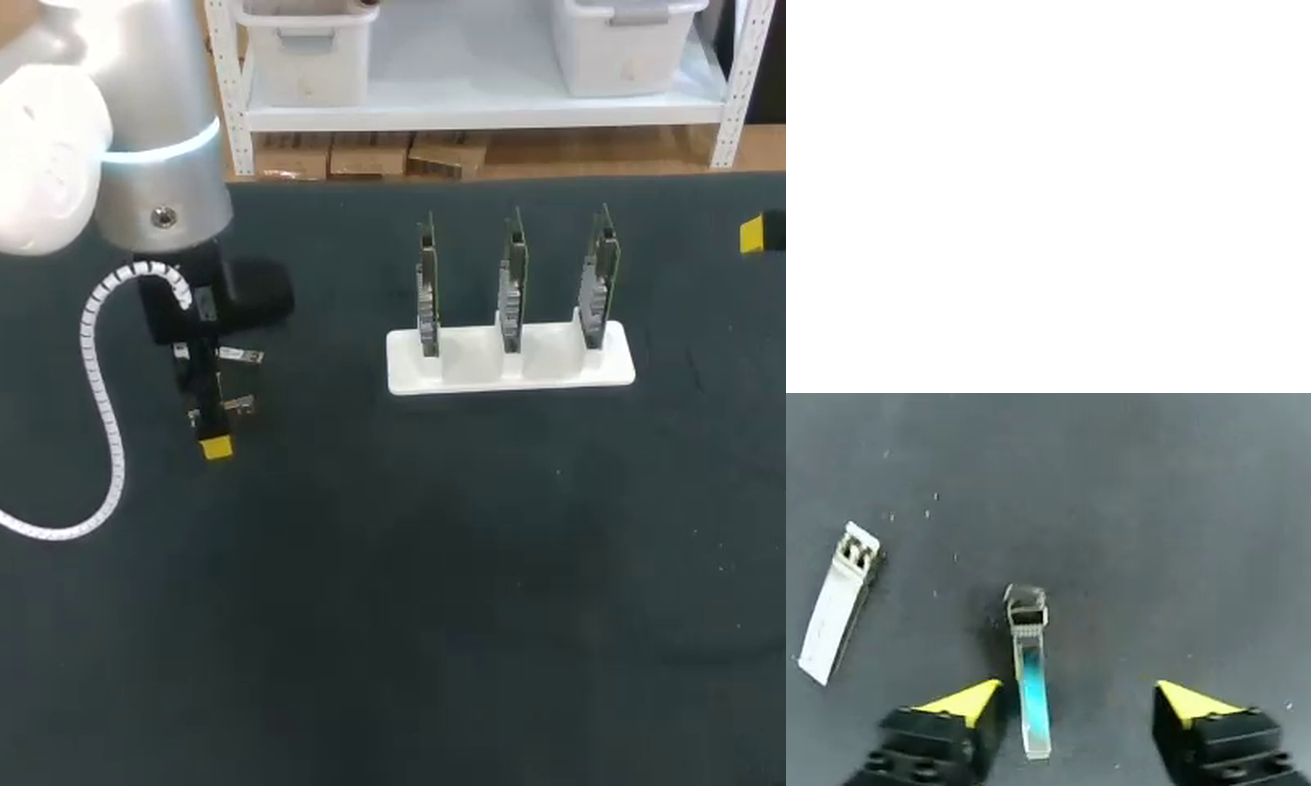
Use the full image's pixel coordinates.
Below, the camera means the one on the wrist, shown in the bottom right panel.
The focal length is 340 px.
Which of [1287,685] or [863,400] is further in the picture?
[1287,685]

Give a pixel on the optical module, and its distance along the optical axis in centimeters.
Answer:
(1027, 687), 10.6 centimeters

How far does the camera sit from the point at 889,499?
0.345 feet

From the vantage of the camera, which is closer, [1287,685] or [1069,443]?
[1069,443]

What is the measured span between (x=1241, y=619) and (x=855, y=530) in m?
0.147

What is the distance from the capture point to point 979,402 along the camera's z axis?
0.342 ft

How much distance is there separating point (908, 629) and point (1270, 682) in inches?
6.02

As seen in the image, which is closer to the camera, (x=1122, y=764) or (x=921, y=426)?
(x=921, y=426)

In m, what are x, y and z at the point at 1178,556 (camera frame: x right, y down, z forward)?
(0.047, -0.012, 0.116)

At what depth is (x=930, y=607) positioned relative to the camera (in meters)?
0.110

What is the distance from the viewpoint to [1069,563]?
113 millimetres

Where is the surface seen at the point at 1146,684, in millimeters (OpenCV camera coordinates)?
(36, 36, 120)

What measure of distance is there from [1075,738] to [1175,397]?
139mm

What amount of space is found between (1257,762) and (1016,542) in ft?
0.316

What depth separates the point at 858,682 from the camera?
0.363 feet

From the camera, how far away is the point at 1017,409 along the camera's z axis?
10.6cm

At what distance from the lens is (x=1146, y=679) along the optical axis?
0.395 feet

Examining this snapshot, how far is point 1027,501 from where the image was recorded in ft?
0.360
